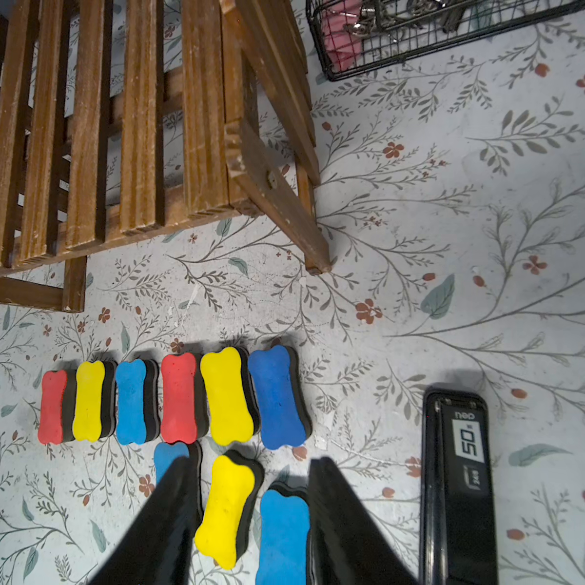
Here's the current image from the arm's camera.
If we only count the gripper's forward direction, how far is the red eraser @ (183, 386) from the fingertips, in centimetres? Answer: 16.1 centimetres
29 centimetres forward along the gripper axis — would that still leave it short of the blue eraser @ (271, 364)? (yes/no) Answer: no
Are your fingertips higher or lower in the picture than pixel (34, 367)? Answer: lower
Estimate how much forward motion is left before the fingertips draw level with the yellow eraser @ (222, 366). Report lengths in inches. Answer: 6.3 inches
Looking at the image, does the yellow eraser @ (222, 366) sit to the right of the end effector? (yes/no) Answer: no
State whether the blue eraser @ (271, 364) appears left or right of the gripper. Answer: right
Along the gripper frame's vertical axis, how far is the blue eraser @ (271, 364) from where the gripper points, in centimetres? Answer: 8.1 centimetres down
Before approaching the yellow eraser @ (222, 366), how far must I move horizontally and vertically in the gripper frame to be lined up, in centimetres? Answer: 3.0 centimetres to the left, 9.5 centimetres down
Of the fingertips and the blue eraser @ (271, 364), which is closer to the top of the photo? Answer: the blue eraser @ (271, 364)
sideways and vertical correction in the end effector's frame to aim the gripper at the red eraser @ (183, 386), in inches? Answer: 2.6 inches to the left, 4.6 inches down
